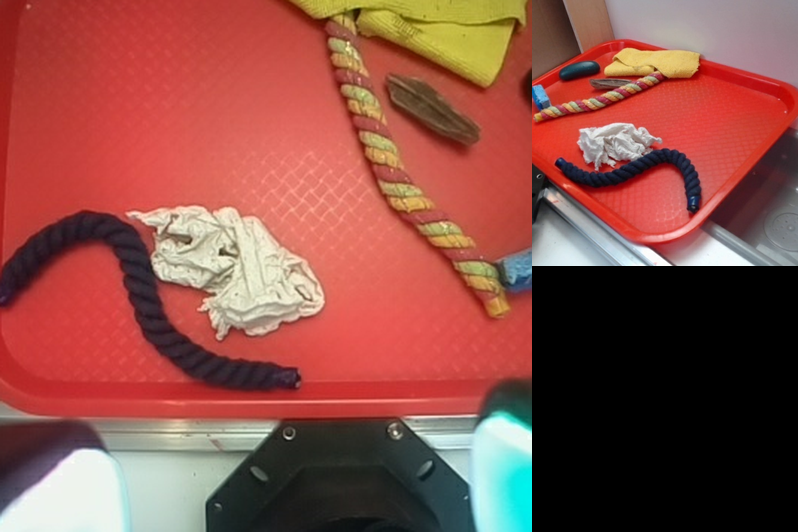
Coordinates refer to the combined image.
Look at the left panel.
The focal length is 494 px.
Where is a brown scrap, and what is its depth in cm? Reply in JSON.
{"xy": [432, 111], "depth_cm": 28.5}
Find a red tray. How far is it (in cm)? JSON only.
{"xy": [118, 49], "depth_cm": 29.4}
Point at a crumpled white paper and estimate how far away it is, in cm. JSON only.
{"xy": [237, 272], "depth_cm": 26.8}
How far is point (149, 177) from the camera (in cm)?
28.7
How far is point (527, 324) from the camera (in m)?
0.284
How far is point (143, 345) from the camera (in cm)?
28.1
